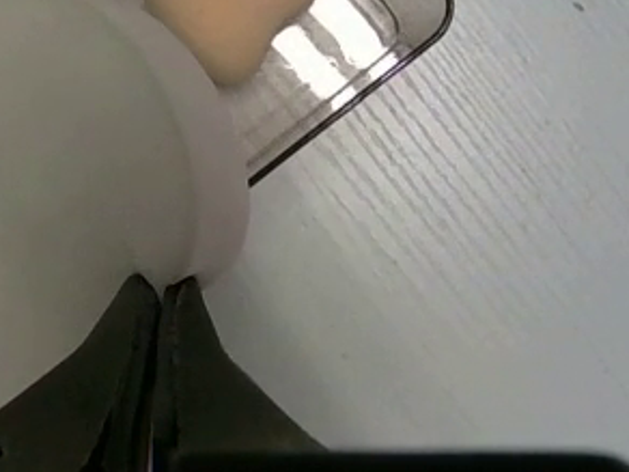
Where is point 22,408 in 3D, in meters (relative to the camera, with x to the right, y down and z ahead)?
(-0.031, 0.018, 0.086)

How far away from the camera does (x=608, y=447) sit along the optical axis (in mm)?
277

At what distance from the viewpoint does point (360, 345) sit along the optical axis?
0.27m

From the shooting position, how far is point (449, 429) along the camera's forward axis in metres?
0.27

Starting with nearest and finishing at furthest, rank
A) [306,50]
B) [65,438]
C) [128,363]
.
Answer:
[65,438] → [128,363] → [306,50]

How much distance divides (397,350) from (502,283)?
0.124 feet

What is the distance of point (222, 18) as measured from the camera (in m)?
0.21

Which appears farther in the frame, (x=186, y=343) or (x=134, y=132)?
(x=134, y=132)

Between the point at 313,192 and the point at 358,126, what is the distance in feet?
0.08

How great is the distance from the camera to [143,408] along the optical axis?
9.5 centimetres

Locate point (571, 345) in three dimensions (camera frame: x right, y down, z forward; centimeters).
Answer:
(7.7, 3.3, 27.1)

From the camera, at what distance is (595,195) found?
265 millimetres

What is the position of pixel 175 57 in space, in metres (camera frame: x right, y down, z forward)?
(-0.023, -0.030, 0.137)

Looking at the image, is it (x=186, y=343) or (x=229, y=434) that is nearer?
(x=229, y=434)

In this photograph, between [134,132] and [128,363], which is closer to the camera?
[128,363]

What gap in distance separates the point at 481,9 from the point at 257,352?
0.12 meters

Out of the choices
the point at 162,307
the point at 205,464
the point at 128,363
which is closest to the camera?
the point at 205,464

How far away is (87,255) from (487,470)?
11.6cm

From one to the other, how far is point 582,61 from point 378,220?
7.6 cm

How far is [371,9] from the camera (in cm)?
25.1

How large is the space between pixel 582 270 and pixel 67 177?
0.585ft

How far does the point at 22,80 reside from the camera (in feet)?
0.46

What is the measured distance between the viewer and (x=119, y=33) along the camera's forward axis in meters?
0.13
